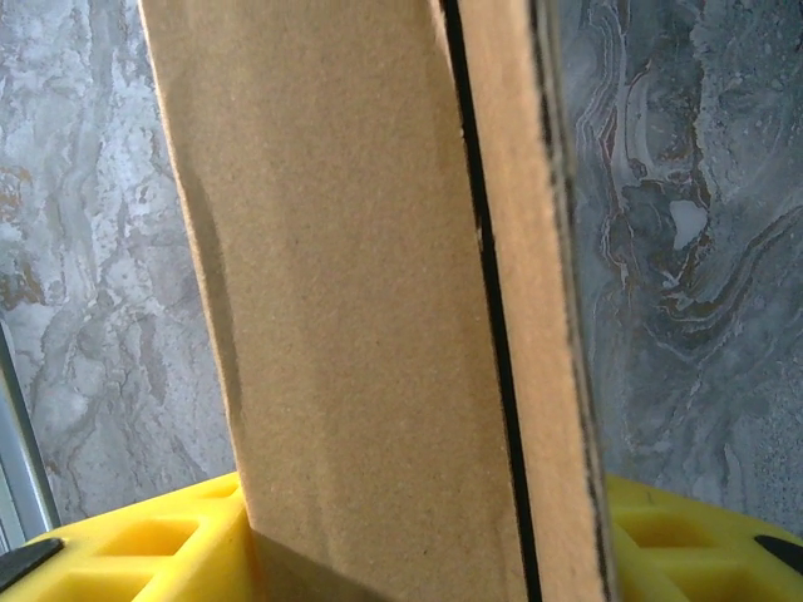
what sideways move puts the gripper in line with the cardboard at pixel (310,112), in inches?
0.5 inches left.
